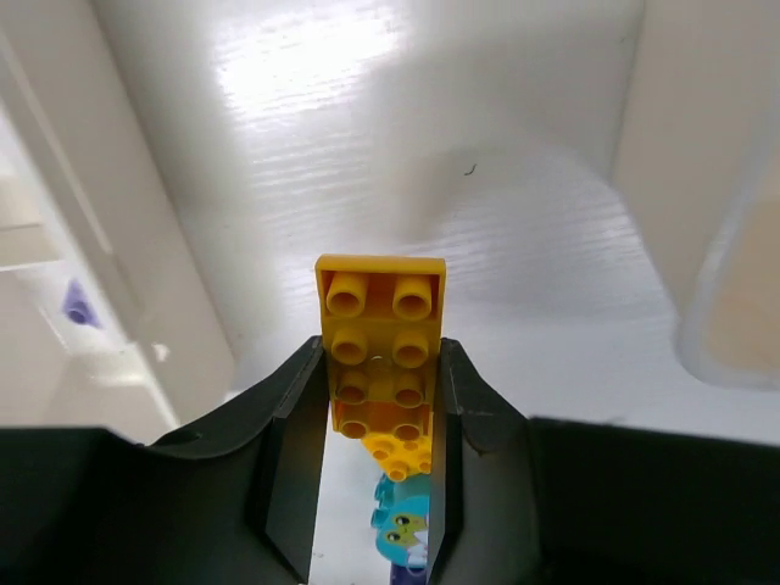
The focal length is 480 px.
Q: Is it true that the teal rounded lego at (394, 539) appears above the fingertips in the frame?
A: no
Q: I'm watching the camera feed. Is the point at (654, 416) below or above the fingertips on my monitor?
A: below
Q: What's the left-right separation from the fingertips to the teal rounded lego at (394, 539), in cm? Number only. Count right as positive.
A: +0.7
